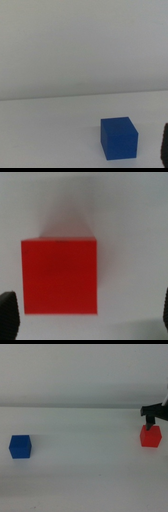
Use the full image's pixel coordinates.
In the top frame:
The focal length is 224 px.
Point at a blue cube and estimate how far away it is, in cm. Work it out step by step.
Location: (119, 138)
Edge pixels: (117, 117), (121, 158)
Span in pixels = sqrt((121 - 117)**2 + (158 - 117)**2) = 41 px
Physical span ~ 6.9 cm
Distance = focal length * physical span / span in pixels = 224 * 6.9 / 41 = 37.7 cm
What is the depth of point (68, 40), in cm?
57.8
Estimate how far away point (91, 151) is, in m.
0.40
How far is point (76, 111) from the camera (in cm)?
52.5
